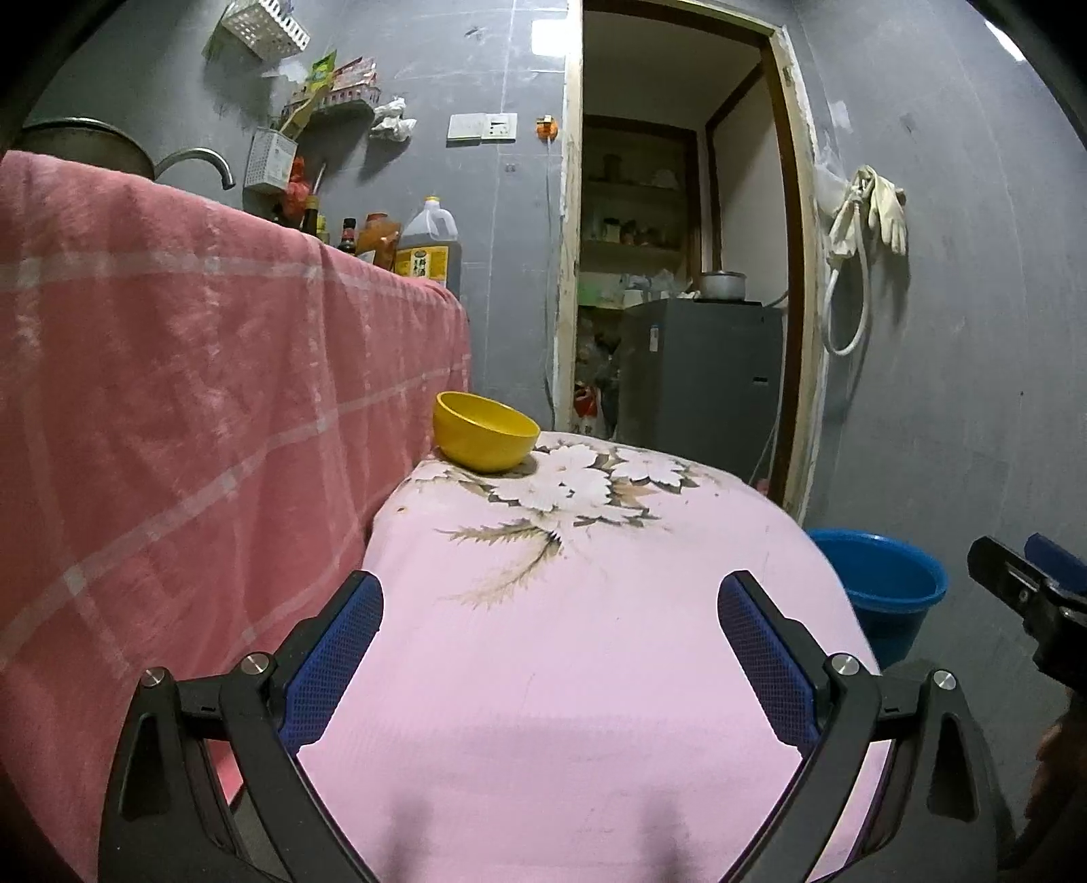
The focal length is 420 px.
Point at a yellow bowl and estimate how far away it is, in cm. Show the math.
Location: (481, 433)
Edge pixels: (433, 414), (527, 454)
Size in the image = sqrt((527 - 433)**2 + (454 - 414)**2) = 102 px
Real size ~ 12.2 cm
Depth = focal length * real size / size in the image = 420 * 12.2 / 102 = 50.2 cm
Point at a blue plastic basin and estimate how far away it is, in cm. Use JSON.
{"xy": [892, 583], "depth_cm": 48.2}
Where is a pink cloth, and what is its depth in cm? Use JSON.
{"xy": [217, 390], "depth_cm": 15.3}
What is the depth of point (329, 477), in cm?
27.9
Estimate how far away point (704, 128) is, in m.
1.735
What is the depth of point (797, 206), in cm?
91.7
